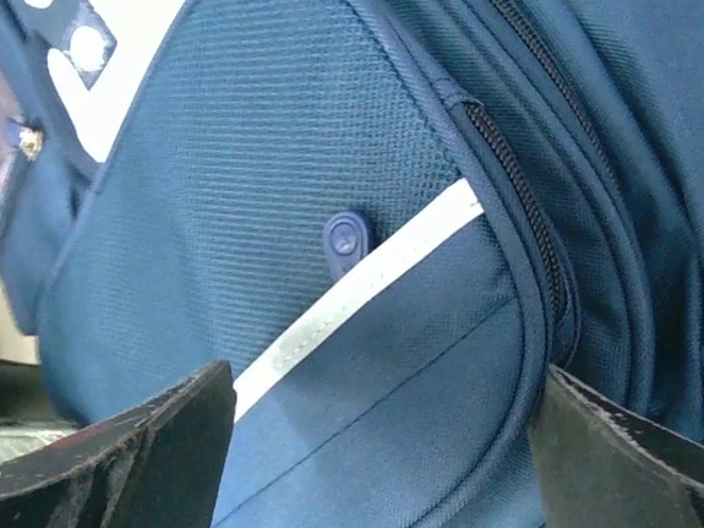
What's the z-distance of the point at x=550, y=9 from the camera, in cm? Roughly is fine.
The camera is 13 cm from the point at x=550, y=9.
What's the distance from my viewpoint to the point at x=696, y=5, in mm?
Depth: 130 mm.
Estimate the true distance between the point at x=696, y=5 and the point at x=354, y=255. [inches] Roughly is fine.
My estimate is 4 in.
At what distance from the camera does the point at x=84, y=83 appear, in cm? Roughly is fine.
I'd say 23 cm.
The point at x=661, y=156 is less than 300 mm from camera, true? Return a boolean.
True
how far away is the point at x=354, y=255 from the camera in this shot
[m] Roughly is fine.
Roughly 0.13 m from the viewpoint.
